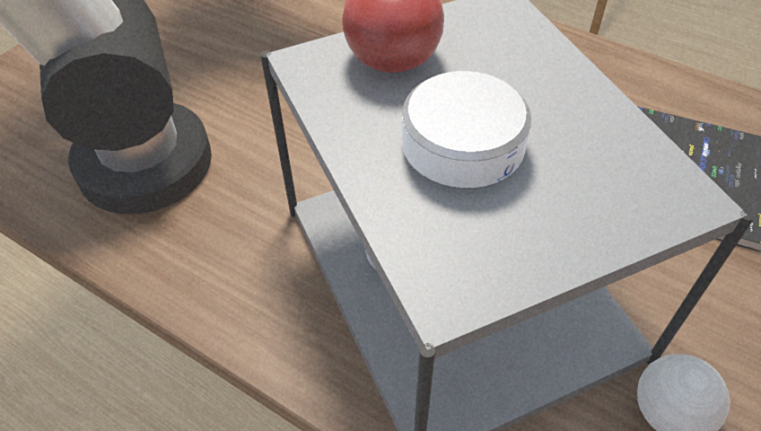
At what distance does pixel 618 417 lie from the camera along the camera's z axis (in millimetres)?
555

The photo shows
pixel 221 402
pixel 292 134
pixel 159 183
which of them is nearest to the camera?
pixel 159 183

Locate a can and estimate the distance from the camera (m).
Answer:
(465, 129), 0.429 m

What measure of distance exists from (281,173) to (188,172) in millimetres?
98

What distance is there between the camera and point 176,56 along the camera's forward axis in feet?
2.820

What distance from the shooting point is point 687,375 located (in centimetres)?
50.7

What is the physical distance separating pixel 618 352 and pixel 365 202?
0.284 metres

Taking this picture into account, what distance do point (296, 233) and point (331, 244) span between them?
4.8 cm

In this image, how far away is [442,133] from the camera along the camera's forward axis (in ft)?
1.403

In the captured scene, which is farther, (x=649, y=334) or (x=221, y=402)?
(x=221, y=402)

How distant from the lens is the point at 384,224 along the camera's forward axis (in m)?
0.426

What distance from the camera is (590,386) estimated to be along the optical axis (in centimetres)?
56.6

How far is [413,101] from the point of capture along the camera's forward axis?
446 millimetres

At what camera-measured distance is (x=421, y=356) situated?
37.2cm

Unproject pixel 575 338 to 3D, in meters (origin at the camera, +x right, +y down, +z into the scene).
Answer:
(0.170, 0.107, 0.584)

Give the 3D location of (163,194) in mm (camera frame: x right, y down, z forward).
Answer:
(-221, -22, 684)

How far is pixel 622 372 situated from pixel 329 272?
0.273m

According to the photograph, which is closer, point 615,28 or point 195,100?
point 195,100
